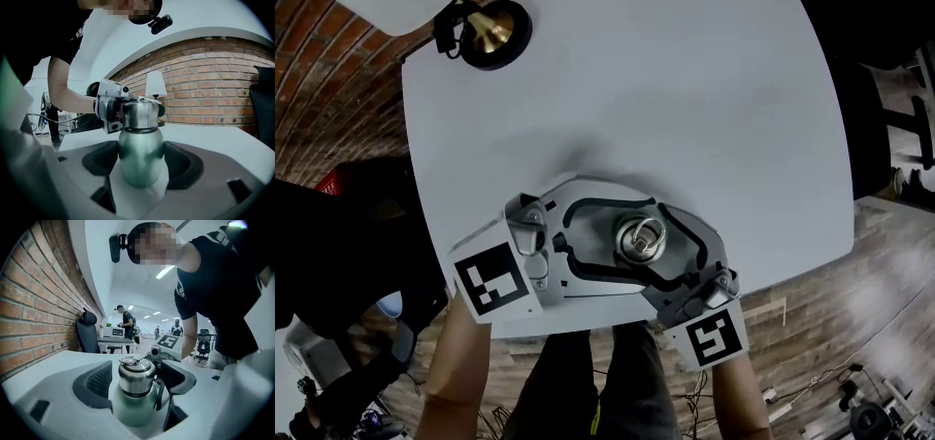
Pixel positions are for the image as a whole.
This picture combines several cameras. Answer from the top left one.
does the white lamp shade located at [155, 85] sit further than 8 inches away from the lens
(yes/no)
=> yes
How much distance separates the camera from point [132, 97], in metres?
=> around 0.19 metres
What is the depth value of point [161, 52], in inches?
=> around 19 inches
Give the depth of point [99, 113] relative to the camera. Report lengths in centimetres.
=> around 15 centimetres
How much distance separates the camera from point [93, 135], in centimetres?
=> around 36 centimetres
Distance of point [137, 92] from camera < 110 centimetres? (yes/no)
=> yes
